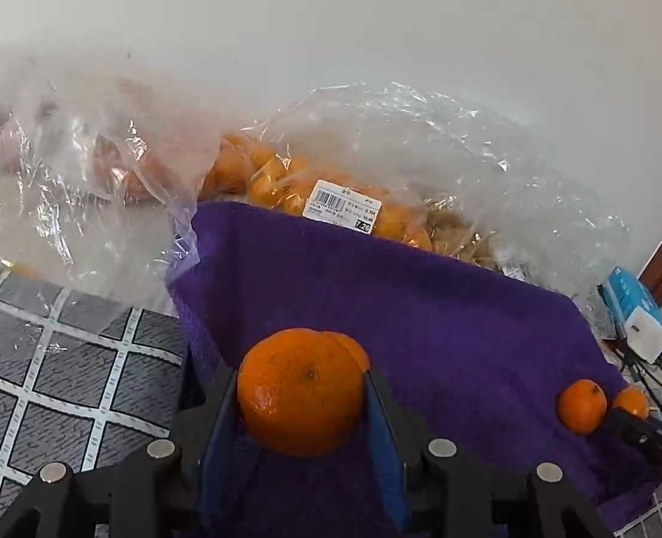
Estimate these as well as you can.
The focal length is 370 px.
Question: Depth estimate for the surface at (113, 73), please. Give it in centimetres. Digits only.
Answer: 30.2

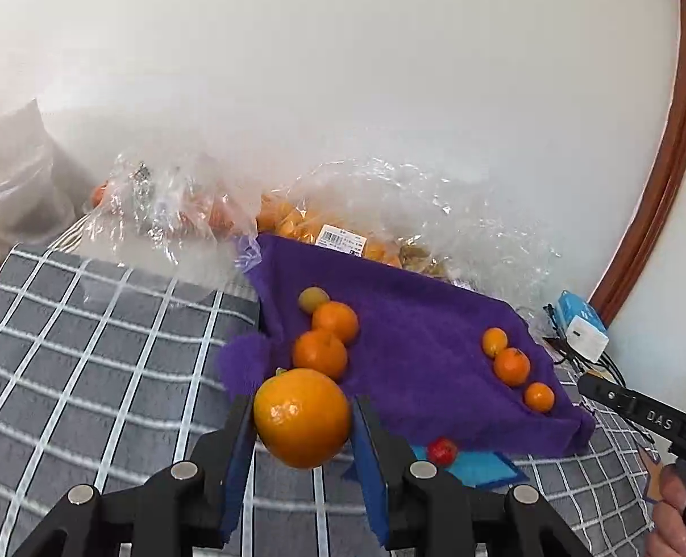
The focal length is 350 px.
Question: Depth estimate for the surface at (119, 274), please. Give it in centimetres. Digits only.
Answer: 25.8

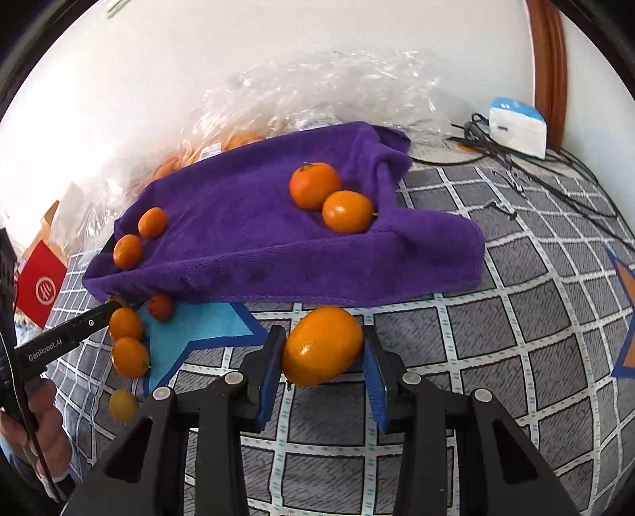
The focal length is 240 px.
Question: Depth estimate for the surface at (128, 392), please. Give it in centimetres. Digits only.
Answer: 11.5

